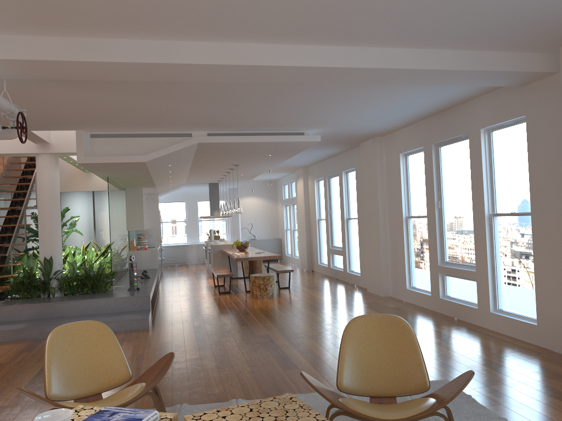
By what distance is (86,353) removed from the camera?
11.0ft

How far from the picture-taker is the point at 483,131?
18.6 ft

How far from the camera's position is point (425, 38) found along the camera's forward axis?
3926mm

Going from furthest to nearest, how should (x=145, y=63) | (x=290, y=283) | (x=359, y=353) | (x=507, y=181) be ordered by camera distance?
(x=290, y=283), (x=507, y=181), (x=145, y=63), (x=359, y=353)

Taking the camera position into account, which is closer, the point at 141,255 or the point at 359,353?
the point at 359,353

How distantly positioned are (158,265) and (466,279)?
766 centimetres

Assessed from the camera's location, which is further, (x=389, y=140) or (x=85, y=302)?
(x=389, y=140)

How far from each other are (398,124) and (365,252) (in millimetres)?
2684

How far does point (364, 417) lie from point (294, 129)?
518 cm

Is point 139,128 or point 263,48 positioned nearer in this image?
point 263,48

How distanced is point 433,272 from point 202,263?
35.8 feet

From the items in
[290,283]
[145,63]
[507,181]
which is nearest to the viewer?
[145,63]

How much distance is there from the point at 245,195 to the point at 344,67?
1257cm

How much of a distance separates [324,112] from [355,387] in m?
3.90

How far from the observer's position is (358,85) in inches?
193

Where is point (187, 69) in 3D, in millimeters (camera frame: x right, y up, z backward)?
(-741, 1126, -3877)

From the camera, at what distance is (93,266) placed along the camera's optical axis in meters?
8.12

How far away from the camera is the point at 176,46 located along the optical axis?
3.72 m

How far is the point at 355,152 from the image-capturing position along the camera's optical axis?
31.2ft

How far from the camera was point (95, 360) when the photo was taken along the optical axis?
11.0 feet

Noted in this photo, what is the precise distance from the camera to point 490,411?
335 centimetres

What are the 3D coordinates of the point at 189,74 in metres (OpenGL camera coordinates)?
(-0.76, 1.12, -4.02)

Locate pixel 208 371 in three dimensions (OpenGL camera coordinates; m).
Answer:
(-0.68, -1.51, -4.56)
